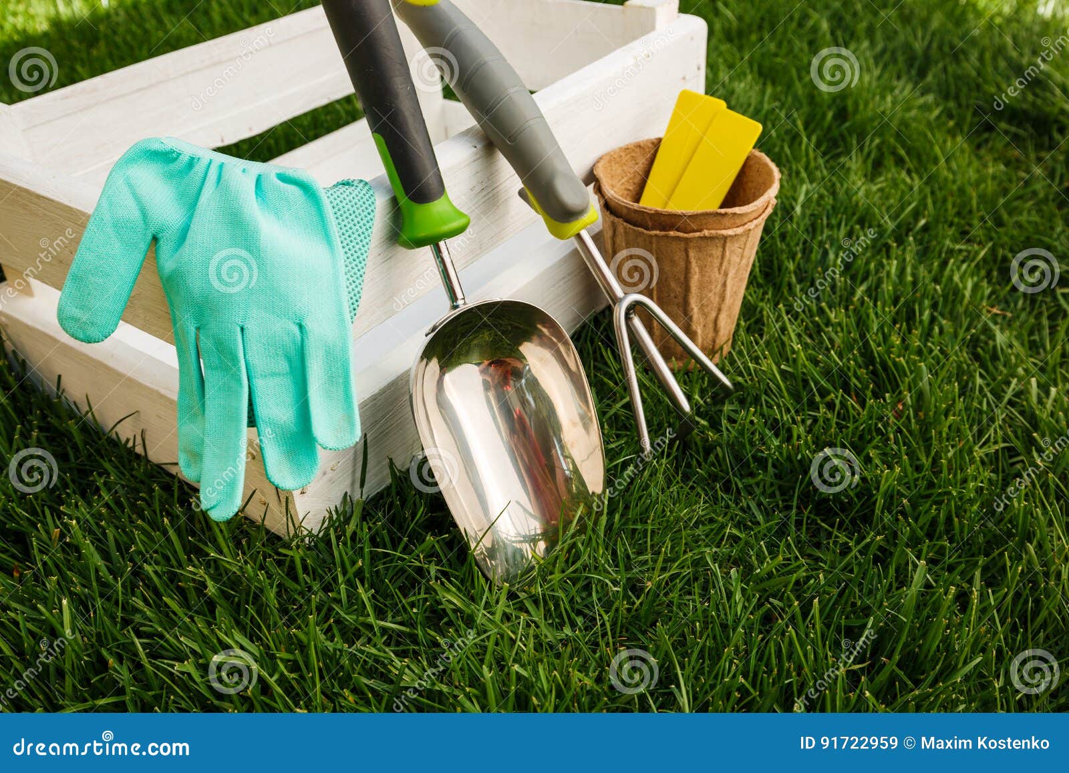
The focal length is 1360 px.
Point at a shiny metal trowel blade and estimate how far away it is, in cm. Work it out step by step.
Pixel: (508, 431)
Edges: (486, 302), (529, 568)
Size in the image = √((529 − 486)² + (568 − 302)²) = 269 px
Actual size ≈ 12.4 cm
Distance = focal length × actual size ÷ size in the image = 1360 × 12.4 ÷ 269 = 62.7 cm
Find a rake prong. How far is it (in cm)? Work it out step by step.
Pixel: (631, 372)
Edges: (617, 304), (647, 452)
Size in the image = √((647 − 617)² + (452 − 304)²) = 151 px
Actual size ≈ 7.1 cm
Distance = focal length × actual size ÷ size in the image = 1360 × 7.1 ÷ 151 = 63.9 cm
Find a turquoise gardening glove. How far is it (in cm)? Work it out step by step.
Pixel: (235, 302)
Edges: (165, 138), (309, 481)
Size in the image = √((309 − 165)² + (481 − 138)²) = 372 px
Actual size ≈ 14.8 cm
Distance = focal length × actual size ÷ size in the image = 1360 × 14.8 ÷ 372 = 54.1 cm
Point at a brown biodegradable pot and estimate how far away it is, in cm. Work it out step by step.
Pixel: (684, 246)
Edges: (635, 143), (729, 347)
Size in the image = √((729 − 635)² + (347 − 143)²) = 225 px
Actual size ≈ 11.2 cm
Distance = focal length × actual size ÷ size in the image = 1360 × 11.2 ÷ 225 = 67.7 cm
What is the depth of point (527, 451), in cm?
63.2
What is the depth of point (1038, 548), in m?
0.612
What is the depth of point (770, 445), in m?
0.654
